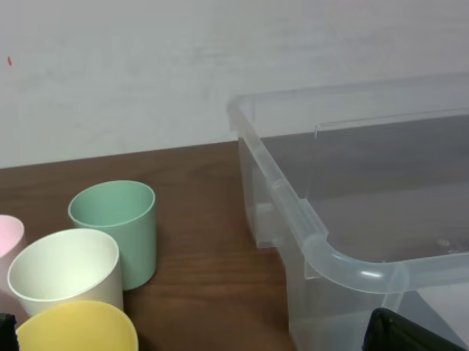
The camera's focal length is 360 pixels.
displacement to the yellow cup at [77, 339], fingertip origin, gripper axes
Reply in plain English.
6.6 cm to the left, 10.4 cm down and 9.5 cm forward to reach the yellow cup at [77, 339].

